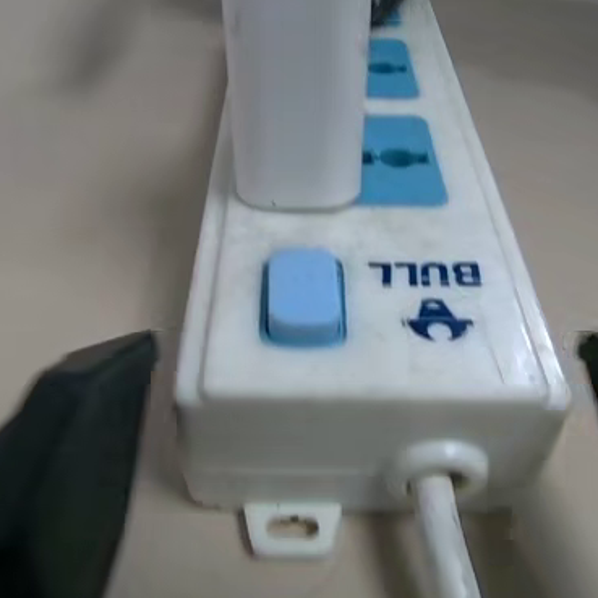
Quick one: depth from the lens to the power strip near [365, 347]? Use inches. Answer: 3.8 inches
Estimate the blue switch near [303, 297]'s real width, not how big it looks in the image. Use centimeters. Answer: 1.2 centimeters
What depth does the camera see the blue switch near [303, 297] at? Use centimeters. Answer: 9.9 centimeters
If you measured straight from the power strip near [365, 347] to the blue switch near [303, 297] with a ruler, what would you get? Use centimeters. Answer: 1.2 centimeters
